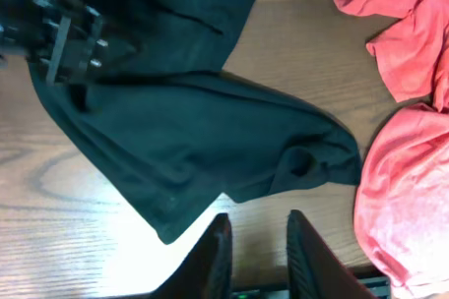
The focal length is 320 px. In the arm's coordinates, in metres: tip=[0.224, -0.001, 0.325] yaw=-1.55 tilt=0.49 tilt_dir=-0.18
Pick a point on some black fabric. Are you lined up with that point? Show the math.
Black fabric: at (188, 135)
Going straight down, the gripper lands at: (232, 159)
Offset right in the picture ≈ -0.055 m
Offset up in the picture ≈ 0.030 m
Picture right, in the arm's axes = (cos(yaw), sin(yaw)) = (cos(-1.55), sin(-1.55)) = (0.021, -1.000)
Picture up, in the arm's axes = (-sin(yaw), cos(yaw)) = (1.000, 0.021)
Move = offset right × picture right + offset up × picture up = -0.055 × (0.021, -1.000) + 0.030 × (1.000, 0.021) = (0.029, 0.056) m
New position = tip + move = (0.224, -0.001) + (0.029, 0.056) = (0.253, 0.055) m
Distance to move = √(0.029² + 0.056²) = 0.063 m
Lined up (within 0.02 m)? 0.063 ≥ 0.02, so no
